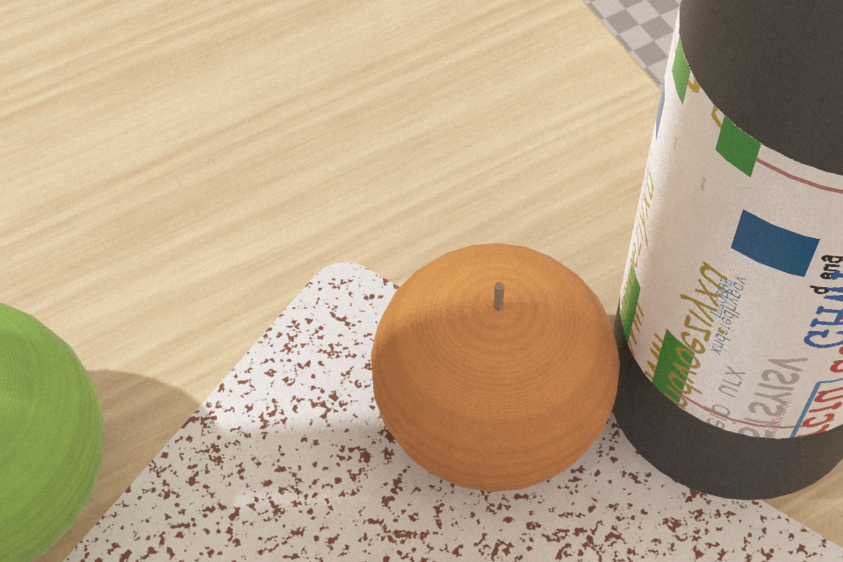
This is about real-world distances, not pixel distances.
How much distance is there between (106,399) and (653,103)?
20.7 centimetres

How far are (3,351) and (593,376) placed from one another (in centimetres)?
14.9

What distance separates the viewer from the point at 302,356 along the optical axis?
407mm

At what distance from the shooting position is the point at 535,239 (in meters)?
0.43

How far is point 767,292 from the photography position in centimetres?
29.3

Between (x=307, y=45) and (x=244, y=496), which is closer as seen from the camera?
(x=244, y=496)

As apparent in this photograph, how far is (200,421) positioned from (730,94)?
201 mm

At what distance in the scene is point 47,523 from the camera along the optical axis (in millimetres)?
339

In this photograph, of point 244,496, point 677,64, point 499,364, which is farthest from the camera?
point 244,496

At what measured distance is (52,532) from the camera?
344 millimetres

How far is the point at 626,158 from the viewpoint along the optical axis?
0.45 m

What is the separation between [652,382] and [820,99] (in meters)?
0.13

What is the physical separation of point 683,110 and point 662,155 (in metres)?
0.02

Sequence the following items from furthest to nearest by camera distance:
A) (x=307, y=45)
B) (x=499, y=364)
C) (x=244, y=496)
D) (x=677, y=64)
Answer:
(x=307, y=45) → (x=244, y=496) → (x=499, y=364) → (x=677, y=64)

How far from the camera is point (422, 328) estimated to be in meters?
0.34

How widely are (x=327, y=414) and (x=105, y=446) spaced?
6.5 cm

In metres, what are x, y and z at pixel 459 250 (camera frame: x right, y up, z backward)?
(0.010, 0.008, -0.364)

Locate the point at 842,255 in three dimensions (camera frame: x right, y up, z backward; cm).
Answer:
(8.6, 0.5, -27.5)

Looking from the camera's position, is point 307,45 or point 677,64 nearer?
point 677,64

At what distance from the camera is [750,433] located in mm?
345

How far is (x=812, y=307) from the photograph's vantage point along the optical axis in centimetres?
29.2

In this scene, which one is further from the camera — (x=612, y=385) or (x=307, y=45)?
(x=307, y=45)

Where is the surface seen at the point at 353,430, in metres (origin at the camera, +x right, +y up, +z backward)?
(-0.020, -0.044, -0.393)
